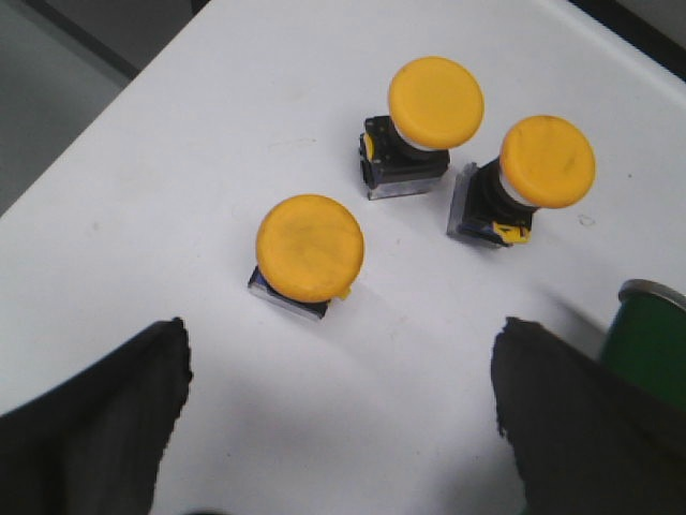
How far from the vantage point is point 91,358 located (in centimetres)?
23.0

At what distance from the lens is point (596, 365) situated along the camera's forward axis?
0.091 metres

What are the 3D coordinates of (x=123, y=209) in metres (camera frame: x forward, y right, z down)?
(0.249, -0.104, -0.011)

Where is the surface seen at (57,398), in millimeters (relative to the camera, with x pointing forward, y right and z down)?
(79, -42, 24)

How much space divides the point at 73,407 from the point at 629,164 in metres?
0.306

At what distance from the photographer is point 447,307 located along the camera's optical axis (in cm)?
26.1

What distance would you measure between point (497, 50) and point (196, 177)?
18.5 cm

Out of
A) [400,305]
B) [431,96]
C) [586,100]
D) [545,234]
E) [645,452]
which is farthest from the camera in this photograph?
[586,100]

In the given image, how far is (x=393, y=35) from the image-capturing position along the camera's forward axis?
0.977 feet

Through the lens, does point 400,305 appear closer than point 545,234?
Yes

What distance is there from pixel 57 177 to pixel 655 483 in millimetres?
258

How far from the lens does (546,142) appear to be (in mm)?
207

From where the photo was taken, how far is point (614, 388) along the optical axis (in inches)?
3.27

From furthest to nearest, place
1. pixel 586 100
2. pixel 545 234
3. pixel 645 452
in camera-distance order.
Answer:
pixel 586 100
pixel 545 234
pixel 645 452

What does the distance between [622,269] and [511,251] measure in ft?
0.200

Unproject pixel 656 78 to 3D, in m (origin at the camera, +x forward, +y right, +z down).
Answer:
(0.318, 0.187, -0.093)

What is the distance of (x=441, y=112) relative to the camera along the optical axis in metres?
0.203

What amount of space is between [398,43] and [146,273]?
182mm

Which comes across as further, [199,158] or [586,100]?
[586,100]

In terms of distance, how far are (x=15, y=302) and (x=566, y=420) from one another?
230 mm

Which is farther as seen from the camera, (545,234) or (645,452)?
(545,234)

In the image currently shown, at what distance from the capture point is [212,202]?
0.257m

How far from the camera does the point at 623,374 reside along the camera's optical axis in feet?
0.638
